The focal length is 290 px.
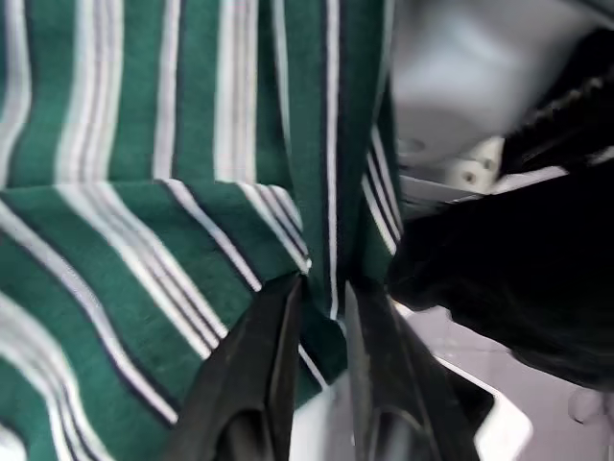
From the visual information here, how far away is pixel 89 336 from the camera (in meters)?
0.091

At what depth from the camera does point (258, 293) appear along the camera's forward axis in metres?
0.079

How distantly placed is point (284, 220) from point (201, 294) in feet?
0.122

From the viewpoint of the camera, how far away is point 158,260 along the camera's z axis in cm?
9.2

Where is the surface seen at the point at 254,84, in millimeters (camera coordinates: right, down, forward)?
(-19, -54, 95)

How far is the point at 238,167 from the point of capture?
96mm

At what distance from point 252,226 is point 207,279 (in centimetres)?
2.3

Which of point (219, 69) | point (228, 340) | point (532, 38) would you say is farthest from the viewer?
point (532, 38)

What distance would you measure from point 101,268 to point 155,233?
2.0cm

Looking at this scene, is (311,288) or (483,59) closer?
(311,288)

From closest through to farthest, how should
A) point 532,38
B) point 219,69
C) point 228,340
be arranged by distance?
1. point 228,340
2. point 219,69
3. point 532,38

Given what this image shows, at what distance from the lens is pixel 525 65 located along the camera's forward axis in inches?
6.49

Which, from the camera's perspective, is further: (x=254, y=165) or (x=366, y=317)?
(x=254, y=165)

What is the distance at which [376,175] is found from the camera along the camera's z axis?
0.091 metres

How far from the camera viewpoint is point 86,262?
92 mm

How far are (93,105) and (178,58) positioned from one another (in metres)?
0.031

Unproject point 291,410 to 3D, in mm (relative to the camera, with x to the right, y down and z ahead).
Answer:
(-5, 37, 66)

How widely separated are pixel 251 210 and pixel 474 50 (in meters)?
0.158

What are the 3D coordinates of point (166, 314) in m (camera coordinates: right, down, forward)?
(-0.047, 0.021, 0.093)

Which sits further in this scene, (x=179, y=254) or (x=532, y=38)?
(x=532, y=38)

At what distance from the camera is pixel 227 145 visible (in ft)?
0.315

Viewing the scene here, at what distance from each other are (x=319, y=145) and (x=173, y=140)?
0.169ft

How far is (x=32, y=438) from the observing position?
98mm
